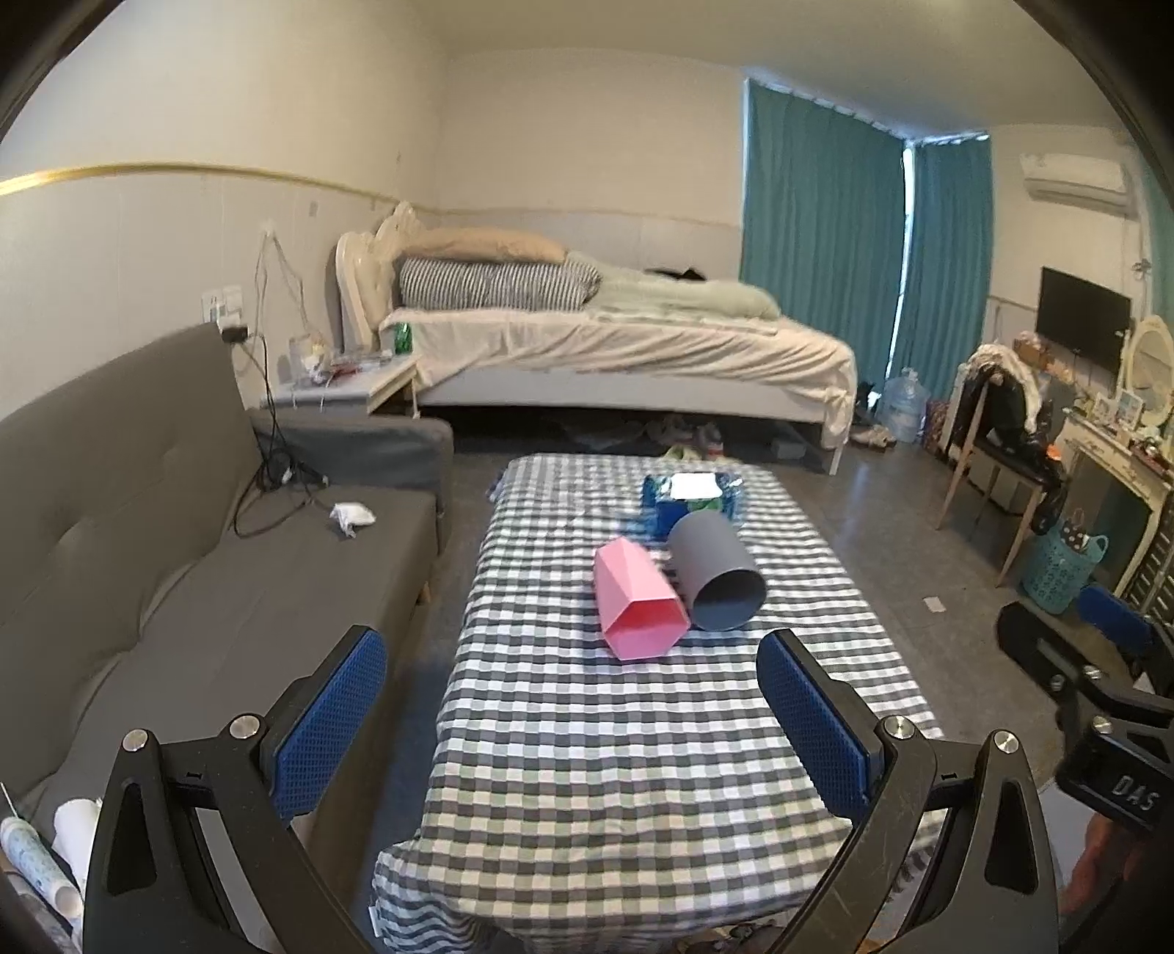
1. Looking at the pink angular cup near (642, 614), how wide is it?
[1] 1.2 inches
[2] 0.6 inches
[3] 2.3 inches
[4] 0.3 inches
[3]
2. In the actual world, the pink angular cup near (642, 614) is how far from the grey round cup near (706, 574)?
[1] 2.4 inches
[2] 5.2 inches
[1]
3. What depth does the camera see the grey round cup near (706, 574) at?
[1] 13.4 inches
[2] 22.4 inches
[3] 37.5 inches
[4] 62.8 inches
[1]
